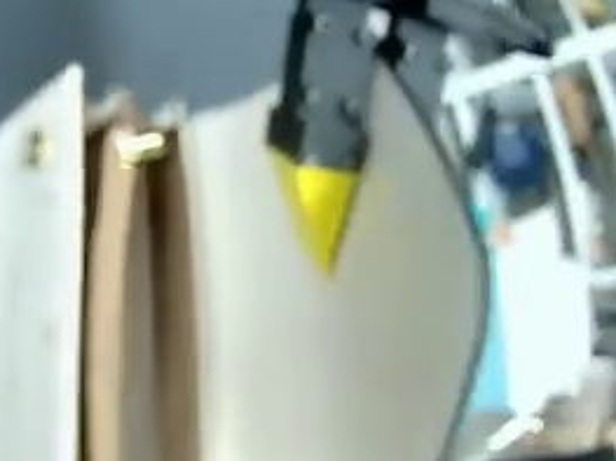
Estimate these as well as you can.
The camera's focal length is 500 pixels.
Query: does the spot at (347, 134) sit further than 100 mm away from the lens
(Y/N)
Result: Y.
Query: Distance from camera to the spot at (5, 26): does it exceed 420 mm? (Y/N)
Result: N.
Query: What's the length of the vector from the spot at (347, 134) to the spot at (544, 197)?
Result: 2979 mm.
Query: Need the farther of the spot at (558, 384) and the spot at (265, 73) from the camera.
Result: The spot at (558, 384).
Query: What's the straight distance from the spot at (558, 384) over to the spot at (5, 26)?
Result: 1710 mm.
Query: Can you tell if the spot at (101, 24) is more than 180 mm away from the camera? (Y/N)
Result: Y.
